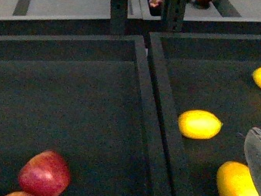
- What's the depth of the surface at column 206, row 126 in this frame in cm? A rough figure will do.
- 63 cm
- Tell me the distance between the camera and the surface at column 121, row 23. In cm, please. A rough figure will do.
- 86 cm
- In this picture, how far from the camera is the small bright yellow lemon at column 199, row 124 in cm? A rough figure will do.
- 63 cm
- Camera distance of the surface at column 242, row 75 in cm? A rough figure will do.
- 84 cm
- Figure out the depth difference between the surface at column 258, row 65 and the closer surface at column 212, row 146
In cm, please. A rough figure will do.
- 24 cm
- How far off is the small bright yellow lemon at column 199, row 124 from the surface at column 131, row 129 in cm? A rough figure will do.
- 14 cm
